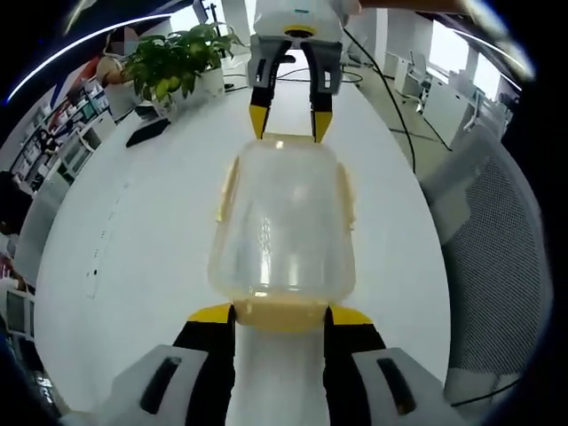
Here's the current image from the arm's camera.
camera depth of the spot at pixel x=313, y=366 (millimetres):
147
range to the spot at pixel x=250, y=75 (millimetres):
153
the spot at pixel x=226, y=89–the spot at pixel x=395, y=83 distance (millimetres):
3825
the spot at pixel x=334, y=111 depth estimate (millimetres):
396
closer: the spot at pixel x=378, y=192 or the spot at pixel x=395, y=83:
spot at pixel x=378, y=192
